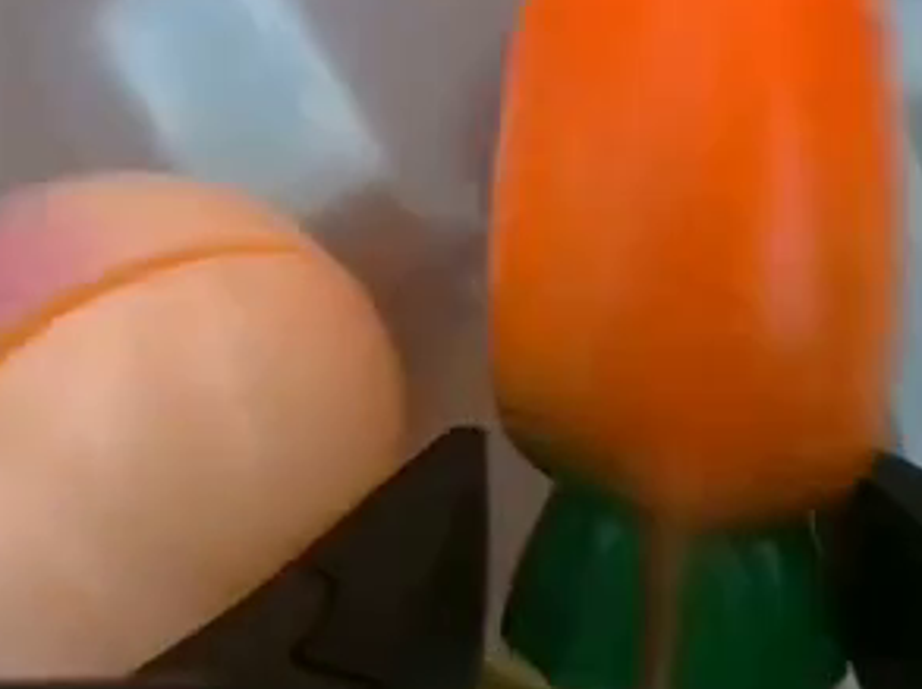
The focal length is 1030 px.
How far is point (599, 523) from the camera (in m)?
0.088
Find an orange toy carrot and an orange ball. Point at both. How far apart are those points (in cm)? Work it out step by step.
Orange toy carrot: pixel (693, 268), depth ≈ 8.0 cm
Orange ball: pixel (121, 388), depth ≈ 8.8 cm
Offset across the image ≈ 4.9 cm
Depth offset = 8.8 - 8.0 = 0.8 cm
Straight-line distance = sqrt(offset across the image^2 + depth offset^2) = sqrt(4.9^2 + 0.8^2) = 5.0 cm
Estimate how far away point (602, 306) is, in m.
0.083
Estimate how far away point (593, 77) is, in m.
0.082
